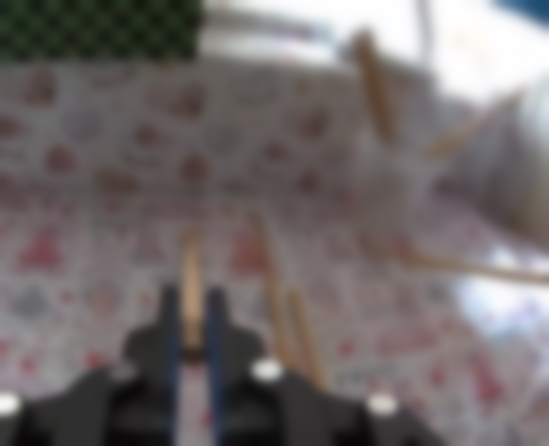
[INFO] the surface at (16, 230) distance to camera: 0.27 metres
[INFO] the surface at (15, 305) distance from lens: 0.22 metres
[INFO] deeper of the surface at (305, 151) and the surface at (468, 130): the surface at (305, 151)
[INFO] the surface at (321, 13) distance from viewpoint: 0.42 metres
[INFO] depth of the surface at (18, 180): 0.30 metres
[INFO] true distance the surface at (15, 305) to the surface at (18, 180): 0.15 metres
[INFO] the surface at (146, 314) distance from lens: 0.25 metres
